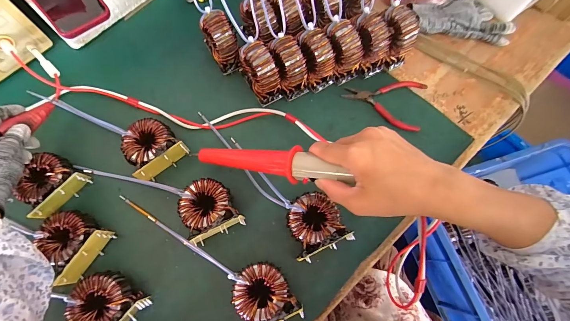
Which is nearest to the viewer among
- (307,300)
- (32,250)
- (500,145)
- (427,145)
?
(32,250)

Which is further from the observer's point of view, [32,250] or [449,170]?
[32,250]

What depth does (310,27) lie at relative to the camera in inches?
15.55

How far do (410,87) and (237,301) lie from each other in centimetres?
40.2

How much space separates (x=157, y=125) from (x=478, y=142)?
46.3 centimetres

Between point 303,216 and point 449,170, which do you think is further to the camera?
point 303,216

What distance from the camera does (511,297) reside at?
709 millimetres

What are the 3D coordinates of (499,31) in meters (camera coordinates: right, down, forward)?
(0.333, -0.200, 0.465)

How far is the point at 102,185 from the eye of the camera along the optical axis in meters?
0.400

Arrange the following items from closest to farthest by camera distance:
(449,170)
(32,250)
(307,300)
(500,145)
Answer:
1. (449,170)
2. (32,250)
3. (307,300)
4. (500,145)

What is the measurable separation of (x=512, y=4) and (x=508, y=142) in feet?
2.318

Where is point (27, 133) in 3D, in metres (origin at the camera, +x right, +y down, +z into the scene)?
(-0.331, -0.035, 0.354)

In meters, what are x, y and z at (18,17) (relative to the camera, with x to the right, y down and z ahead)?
(-0.390, -0.209, 0.406)

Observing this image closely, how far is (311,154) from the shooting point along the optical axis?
0.313 metres

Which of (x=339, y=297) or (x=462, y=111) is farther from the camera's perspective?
(x=462, y=111)

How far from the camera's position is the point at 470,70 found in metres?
0.463

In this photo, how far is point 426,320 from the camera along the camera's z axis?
0.489 m

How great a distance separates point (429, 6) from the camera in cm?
48.9

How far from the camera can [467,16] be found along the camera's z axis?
1.535 feet

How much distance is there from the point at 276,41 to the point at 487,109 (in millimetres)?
331

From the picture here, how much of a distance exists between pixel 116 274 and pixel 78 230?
73 mm

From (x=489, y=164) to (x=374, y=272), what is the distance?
0.439 metres

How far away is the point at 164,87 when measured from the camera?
45.4cm
